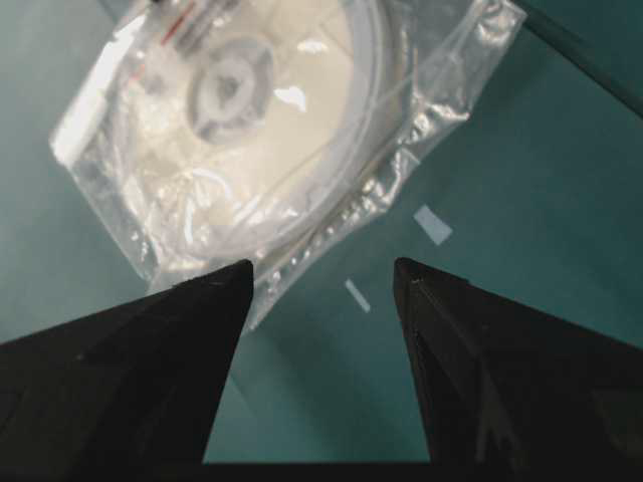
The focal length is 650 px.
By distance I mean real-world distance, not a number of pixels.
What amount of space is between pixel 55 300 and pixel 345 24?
0.236 meters

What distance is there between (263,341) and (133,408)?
0.725 ft

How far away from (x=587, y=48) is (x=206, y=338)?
20.3 cm

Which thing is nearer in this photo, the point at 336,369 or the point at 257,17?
the point at 336,369

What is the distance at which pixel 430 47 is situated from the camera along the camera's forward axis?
28.4 cm

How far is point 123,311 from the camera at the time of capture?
0.111 m

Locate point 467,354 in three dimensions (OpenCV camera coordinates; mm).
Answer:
(21, 15, 92)

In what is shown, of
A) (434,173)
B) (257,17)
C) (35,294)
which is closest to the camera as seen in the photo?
(434,173)

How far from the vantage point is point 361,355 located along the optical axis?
283 mm

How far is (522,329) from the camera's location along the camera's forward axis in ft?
0.313

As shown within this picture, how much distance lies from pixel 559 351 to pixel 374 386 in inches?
7.76

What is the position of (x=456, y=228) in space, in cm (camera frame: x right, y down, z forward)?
(5.7, -0.9, 26.9)

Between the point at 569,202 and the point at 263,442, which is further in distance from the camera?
the point at 263,442

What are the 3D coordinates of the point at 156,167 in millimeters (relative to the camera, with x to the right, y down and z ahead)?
(-88, -46, 357)

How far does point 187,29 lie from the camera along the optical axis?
0.356 meters

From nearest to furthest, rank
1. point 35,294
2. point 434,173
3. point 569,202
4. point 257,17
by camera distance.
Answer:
point 569,202
point 434,173
point 257,17
point 35,294

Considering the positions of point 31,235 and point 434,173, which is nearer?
point 434,173

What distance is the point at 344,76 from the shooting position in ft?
0.987

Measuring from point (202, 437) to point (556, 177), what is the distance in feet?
0.592

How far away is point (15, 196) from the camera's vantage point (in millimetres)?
427

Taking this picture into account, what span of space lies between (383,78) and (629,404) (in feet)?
0.773

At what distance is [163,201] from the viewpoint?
0.353m

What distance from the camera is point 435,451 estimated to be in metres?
0.118
